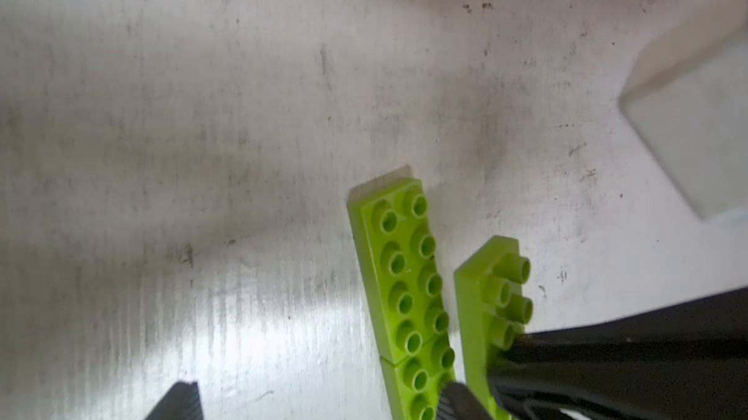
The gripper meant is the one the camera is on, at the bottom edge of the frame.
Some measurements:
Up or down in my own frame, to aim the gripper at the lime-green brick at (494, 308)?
Shift down.

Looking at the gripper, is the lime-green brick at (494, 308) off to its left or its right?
right

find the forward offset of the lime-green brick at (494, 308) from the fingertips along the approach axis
Close to 5.7 cm.

